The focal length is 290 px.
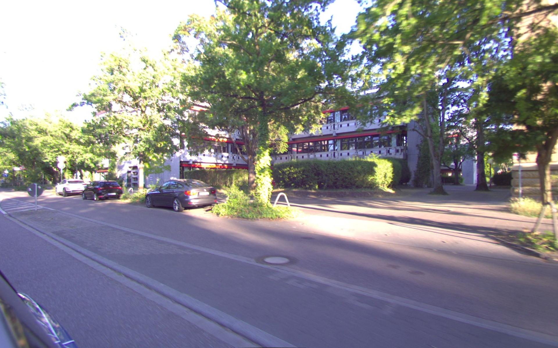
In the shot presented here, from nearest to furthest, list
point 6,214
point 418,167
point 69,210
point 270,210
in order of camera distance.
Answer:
point 270,210, point 6,214, point 69,210, point 418,167

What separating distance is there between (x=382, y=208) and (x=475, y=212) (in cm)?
377

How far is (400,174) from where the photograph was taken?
72.5ft

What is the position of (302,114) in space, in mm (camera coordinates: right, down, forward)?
(1396, -2823, 14493)

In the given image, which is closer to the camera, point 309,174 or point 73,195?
point 309,174

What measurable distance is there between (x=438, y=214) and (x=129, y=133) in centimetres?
1953

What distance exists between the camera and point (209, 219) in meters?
11.2

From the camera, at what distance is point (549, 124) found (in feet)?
35.1

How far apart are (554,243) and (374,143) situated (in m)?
37.2

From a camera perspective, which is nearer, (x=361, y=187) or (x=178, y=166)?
(x=361, y=187)

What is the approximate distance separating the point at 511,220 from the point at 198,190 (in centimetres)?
1192

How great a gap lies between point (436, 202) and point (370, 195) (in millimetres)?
3954

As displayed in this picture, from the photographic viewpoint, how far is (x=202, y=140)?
29.1 meters

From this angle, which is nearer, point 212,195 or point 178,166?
point 212,195

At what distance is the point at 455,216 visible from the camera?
11.0 metres

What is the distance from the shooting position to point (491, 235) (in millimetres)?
7464

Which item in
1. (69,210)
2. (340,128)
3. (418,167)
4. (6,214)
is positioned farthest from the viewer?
(340,128)

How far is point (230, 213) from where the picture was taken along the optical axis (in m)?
11.6

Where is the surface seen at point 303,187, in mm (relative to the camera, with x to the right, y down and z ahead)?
(2067, 1023, 21022)

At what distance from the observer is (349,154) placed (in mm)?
43406

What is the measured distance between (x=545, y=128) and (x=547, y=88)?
54.9 inches

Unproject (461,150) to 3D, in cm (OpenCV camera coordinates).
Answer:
(3654, -434, 5687)

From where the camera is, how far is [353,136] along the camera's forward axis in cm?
4274
